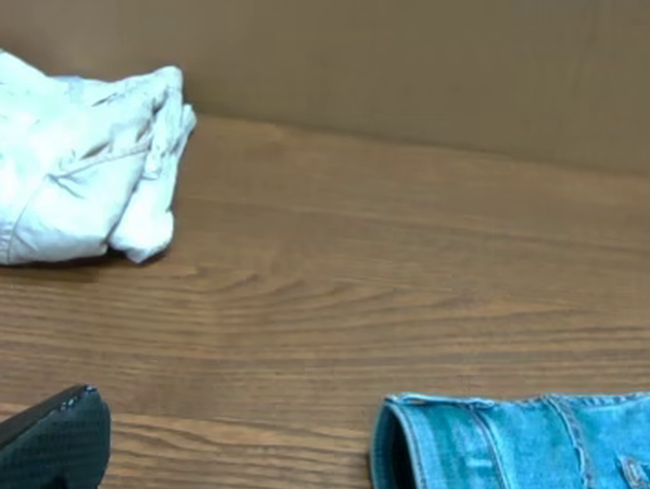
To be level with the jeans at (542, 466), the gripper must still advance 10.9 centimeters.
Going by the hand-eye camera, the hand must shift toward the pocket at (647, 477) down.
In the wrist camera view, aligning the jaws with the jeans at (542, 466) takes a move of 6.3 centimeters to the right and 13.7 centimeters down.
